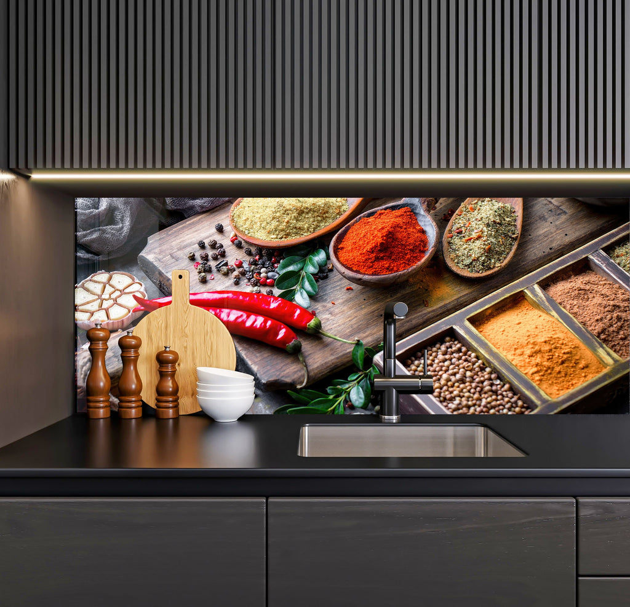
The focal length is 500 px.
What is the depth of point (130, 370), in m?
1.603
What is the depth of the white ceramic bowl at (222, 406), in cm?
154.7
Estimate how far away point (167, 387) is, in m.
1.604
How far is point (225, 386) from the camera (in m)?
1.530
